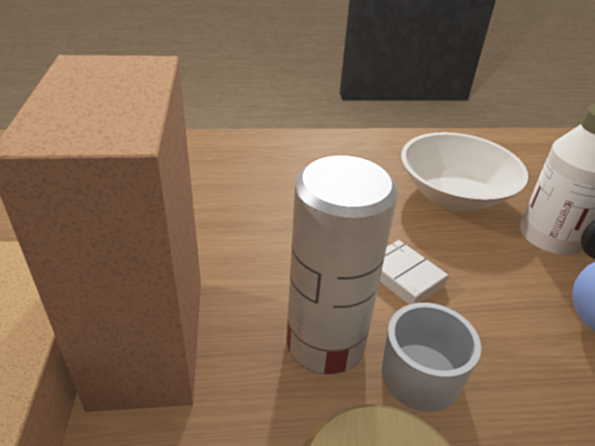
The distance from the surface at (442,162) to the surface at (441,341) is 231mm.
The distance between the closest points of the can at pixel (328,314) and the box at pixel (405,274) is 47mm.
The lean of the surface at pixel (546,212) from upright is 0°.
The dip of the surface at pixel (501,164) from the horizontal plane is 55°.
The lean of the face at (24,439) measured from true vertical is 1°.
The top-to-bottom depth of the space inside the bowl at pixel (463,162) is 28mm.
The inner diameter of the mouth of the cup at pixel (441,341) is 47mm.
